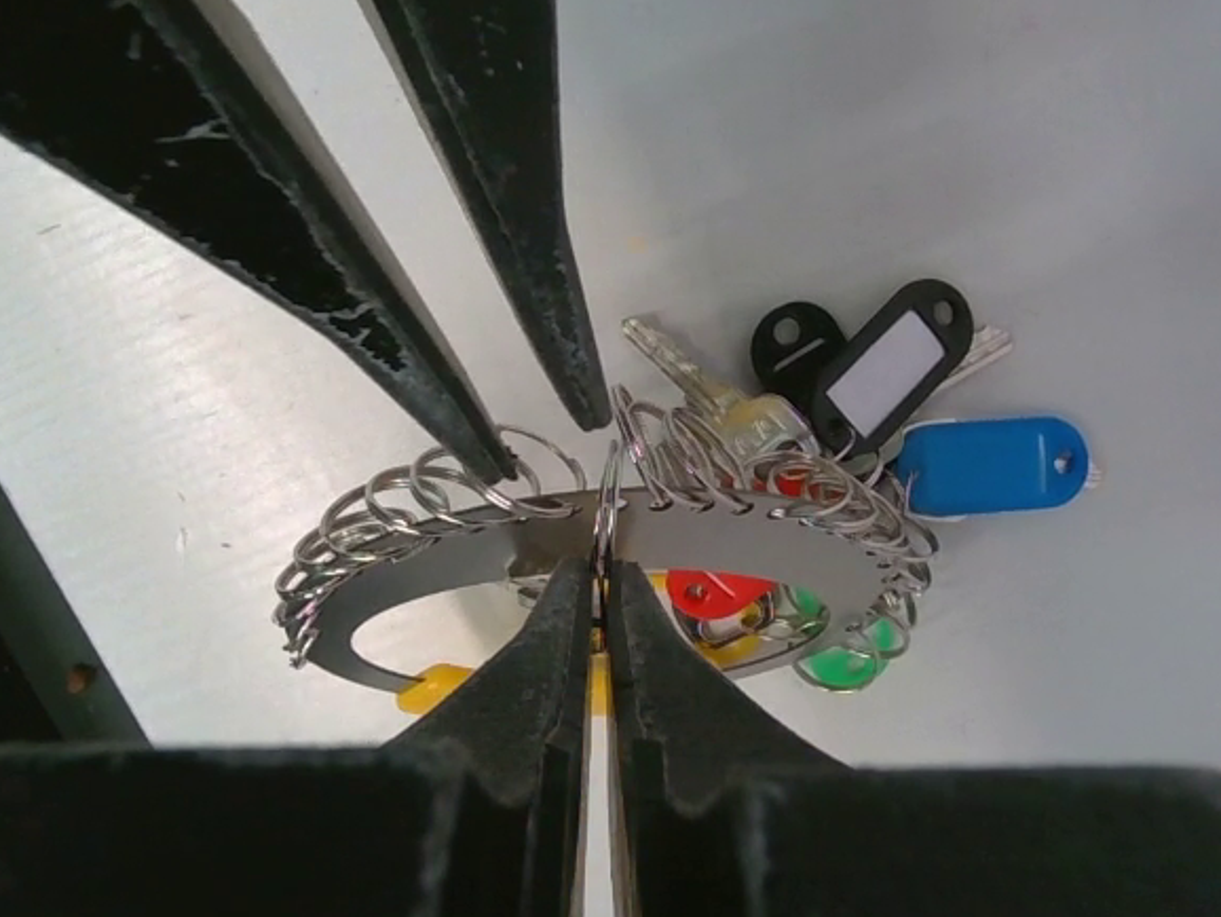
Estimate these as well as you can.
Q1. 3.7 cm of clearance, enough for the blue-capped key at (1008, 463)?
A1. Yes.

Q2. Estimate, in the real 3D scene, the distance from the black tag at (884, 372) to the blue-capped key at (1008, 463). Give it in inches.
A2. 1.5 in.

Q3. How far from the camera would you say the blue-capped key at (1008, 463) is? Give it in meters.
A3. 0.215 m.

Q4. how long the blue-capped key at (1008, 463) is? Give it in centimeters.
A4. 4.8 cm.

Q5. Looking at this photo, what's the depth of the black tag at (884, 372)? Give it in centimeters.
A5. 20.9 cm.

